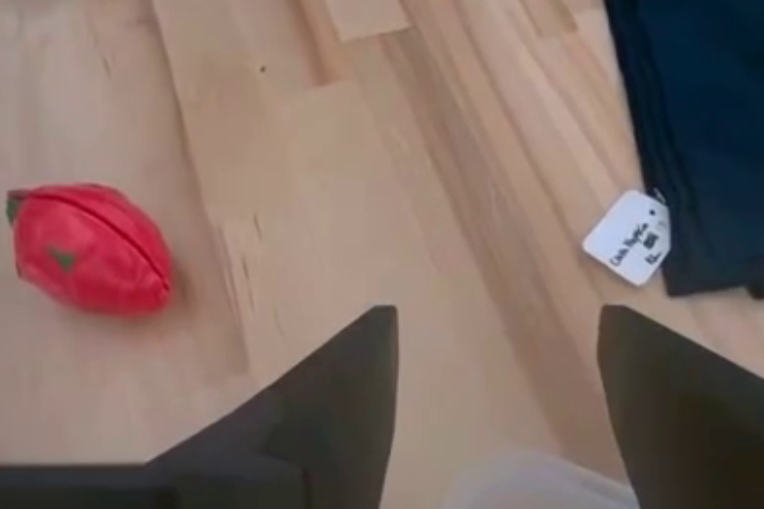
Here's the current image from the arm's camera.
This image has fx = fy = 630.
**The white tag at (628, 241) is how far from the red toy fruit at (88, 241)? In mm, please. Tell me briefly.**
Just about 238 millimeters.

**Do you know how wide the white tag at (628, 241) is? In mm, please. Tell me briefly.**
34 millimeters, roughly.

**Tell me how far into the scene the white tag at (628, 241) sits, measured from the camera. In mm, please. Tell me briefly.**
309 millimeters, roughly.

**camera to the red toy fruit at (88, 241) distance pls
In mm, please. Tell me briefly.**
Depth: 243 millimeters.

